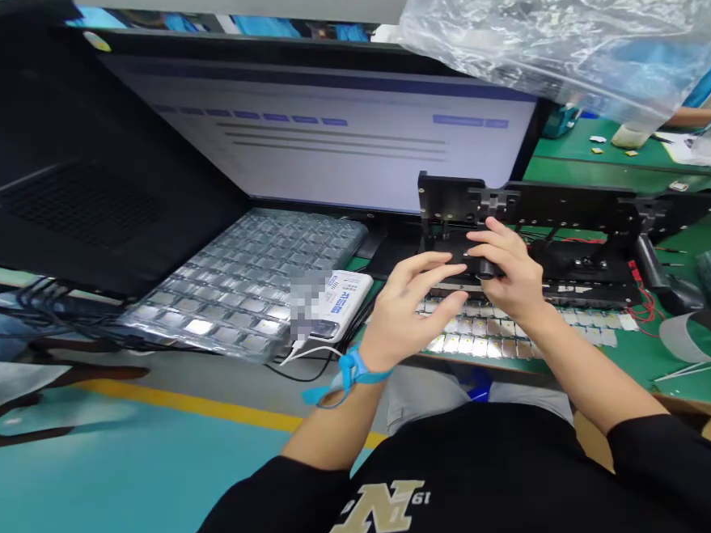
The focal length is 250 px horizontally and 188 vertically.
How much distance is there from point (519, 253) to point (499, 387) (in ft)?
1.699

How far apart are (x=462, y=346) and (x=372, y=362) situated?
0.178 m

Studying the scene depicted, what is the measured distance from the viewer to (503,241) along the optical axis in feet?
0.708

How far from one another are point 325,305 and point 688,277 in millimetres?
640

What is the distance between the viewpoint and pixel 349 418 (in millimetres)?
280

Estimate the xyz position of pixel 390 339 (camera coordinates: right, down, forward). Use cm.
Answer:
(3.0, 8.5, 22.5)

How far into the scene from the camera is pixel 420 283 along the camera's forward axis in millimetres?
208

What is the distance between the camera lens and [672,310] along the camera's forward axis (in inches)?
10.41

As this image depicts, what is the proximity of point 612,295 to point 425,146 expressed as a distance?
387 mm

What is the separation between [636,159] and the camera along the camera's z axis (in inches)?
18.81

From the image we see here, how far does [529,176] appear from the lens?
59.5 centimetres

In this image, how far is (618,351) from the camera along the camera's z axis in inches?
10.70

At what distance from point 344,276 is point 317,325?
108mm

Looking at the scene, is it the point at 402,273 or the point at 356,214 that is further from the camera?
the point at 356,214

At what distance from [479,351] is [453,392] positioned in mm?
278

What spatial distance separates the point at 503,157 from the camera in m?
0.262

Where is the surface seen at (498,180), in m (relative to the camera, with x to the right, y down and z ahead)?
(0.180, -0.151, 0.290)

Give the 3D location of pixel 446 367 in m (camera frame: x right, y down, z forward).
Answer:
(0.222, 0.341, 0.603)

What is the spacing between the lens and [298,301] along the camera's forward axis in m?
0.451
